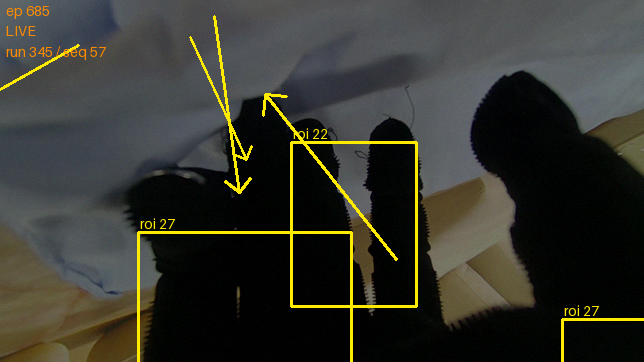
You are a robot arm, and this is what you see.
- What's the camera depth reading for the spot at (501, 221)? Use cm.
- 58.4 cm.
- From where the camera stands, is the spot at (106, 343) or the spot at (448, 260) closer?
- The spot at (106, 343).
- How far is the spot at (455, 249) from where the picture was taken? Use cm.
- 51.7 cm.
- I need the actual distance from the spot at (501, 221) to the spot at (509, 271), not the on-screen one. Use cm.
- 11.1 cm.
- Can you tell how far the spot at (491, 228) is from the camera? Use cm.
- 56.6 cm.
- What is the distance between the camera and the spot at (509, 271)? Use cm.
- 51.8 cm.
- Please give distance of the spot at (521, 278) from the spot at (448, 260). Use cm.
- 15.0 cm.
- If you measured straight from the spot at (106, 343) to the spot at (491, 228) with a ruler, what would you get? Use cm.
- 67.2 cm.
